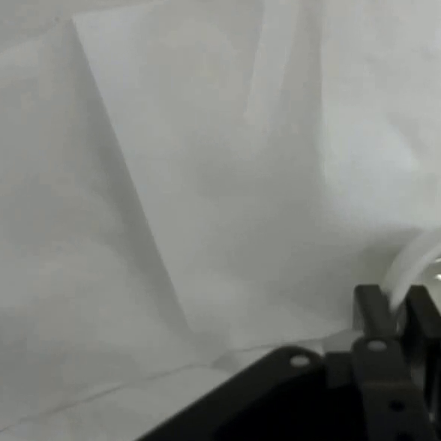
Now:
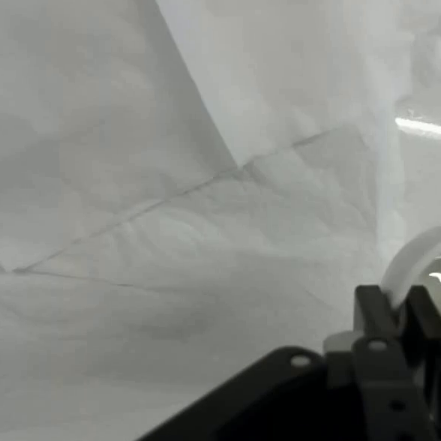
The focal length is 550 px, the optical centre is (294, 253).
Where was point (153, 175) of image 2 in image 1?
[122, 350]
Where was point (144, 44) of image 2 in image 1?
[124, 218]
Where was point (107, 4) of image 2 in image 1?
[86, 176]
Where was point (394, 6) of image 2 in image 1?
[410, 200]
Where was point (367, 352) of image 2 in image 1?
on the gripper
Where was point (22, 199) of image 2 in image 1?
out of view
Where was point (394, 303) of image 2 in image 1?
on the gripper
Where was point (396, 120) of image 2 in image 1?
hidden
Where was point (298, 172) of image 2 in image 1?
hidden
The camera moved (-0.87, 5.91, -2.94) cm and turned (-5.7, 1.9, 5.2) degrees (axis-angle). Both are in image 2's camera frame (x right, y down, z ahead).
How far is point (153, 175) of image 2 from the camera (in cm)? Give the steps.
Same point in image 1: (122, 350)
Lens distortion: small
With the camera's turn undone = (122, 350) rotated by (5.7, -1.9, -5.2) degrees = (111, 311)
Parallax in y = 311 - 175 = 136 px
Pixels from centre = 311 - 253 = 58 px
Depth = (focal length × move down - pixels from centre × move ahead) / parallax = (550 × 5.91 - 58 × (-2.94)) / 136 = (3250.5 - (-170.52)) / 136 = 3421.02 / 136 = 25.2 cm
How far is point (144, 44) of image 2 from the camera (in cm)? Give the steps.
Same point in image 1: (124, 218)
Lens distortion: small
With the camera's turn undone = (124, 218) rotated by (5.7, -1.9, -5.2) degrees = (97, 179)
Parallax in y = 179 - 44 = 135 px
Pixels from centre = 179 - 253 = -74 px
Depth = (focal length × move down - pixels from centre × move ahead) / parallax = (550 × 5.91 - (-74) × (-2.94)) / 135 = (3250.5 - 217.56) / 135 = 3032.94 / 135 = 22.5 cm
